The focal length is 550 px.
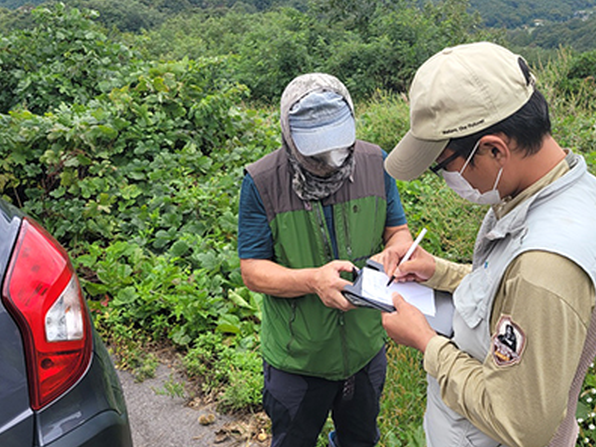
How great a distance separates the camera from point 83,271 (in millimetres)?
4580

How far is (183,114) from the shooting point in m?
5.99

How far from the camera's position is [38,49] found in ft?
24.9

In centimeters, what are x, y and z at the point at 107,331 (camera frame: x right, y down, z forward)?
(-128, 73, 394)

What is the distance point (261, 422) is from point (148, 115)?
363 centimetres

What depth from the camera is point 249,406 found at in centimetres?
328

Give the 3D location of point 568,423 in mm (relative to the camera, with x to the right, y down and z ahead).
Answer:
(757, 561, 1490)

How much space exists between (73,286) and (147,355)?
200 cm

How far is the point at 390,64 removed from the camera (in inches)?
593

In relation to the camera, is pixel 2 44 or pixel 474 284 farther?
pixel 2 44

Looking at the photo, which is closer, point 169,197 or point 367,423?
point 367,423

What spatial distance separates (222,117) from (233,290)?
2.77 m

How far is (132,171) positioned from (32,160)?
0.86 meters

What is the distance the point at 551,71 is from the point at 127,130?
17.2ft

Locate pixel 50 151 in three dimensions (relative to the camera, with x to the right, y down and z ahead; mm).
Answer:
(-2152, -635, 5078)

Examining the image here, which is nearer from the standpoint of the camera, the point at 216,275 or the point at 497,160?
the point at 497,160

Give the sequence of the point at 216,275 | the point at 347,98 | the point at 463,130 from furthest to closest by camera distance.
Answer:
1. the point at 216,275
2. the point at 347,98
3. the point at 463,130

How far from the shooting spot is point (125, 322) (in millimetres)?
4034

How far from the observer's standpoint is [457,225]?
4.38m

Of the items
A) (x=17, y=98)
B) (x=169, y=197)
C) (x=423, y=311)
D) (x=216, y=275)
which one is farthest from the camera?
(x=17, y=98)

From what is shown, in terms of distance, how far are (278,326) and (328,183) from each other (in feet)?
1.95

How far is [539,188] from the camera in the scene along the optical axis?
4.15 feet

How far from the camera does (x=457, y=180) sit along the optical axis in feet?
4.56
